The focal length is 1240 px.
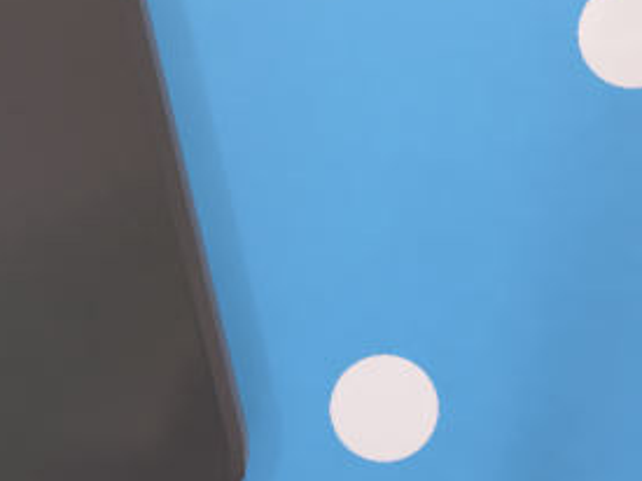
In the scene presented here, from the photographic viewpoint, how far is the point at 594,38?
0.151 meters

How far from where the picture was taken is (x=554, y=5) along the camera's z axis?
0.151m

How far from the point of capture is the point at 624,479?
15.8 cm

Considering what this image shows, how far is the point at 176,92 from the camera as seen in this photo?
15.5 centimetres

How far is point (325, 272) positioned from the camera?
15.7 cm
